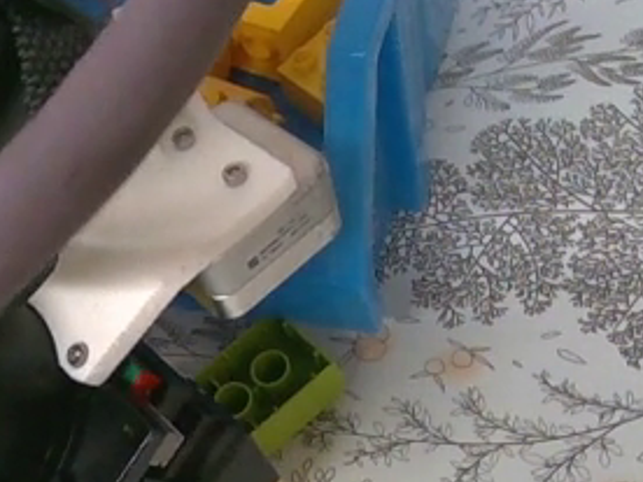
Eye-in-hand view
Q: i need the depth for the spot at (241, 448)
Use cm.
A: 22 centimetres
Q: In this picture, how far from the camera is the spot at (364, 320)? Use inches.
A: 11 inches
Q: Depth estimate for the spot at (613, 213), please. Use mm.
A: 328 millimetres
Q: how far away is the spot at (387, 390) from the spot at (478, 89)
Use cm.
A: 13 centimetres
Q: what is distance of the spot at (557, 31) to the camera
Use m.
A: 0.37 metres
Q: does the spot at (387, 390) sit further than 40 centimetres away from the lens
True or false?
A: False
